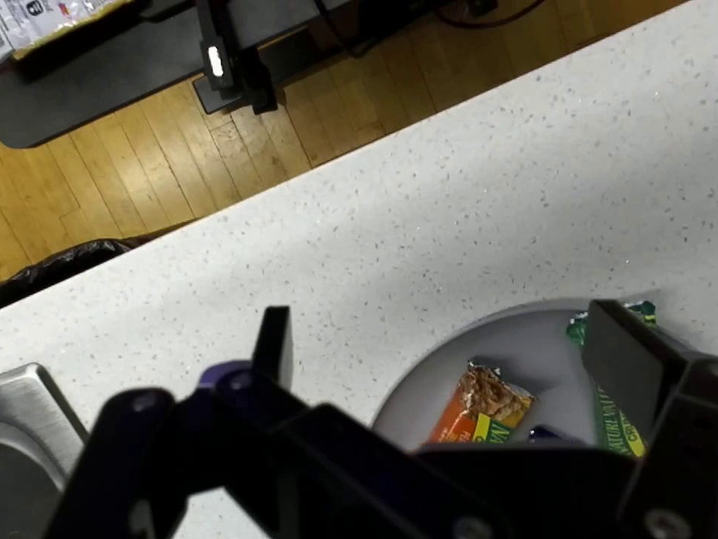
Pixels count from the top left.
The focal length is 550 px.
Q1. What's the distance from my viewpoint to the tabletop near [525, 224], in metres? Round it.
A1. Roughly 0.35 m.

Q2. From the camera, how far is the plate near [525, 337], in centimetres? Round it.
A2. Roughly 36 cm.

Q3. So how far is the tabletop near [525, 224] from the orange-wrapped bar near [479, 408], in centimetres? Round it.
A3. Roughly 12 cm.

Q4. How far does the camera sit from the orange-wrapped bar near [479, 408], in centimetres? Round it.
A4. Roughly 35 cm.

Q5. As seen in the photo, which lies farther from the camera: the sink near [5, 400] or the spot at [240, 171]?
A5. The spot at [240, 171].

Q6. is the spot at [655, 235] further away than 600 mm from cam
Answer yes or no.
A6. No.

